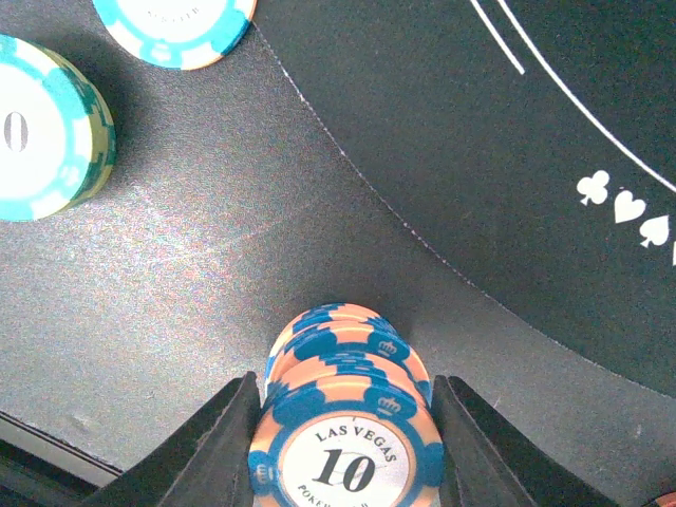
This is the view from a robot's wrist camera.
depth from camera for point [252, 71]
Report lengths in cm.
10.2 centimetres
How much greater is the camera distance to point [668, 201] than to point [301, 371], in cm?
2.3 centimetres
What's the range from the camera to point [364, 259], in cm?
11.5 centimetres
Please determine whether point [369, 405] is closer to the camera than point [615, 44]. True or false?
true
